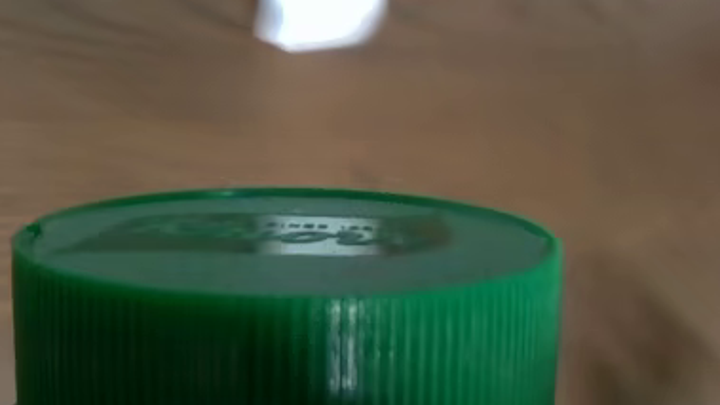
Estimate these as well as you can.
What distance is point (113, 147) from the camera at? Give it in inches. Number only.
18.3

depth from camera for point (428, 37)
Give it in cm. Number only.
61.2

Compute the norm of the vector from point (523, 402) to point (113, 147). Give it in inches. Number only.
17.8

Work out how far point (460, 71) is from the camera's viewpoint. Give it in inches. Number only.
24.3

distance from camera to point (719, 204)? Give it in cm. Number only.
70.8

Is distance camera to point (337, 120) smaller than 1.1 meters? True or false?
true

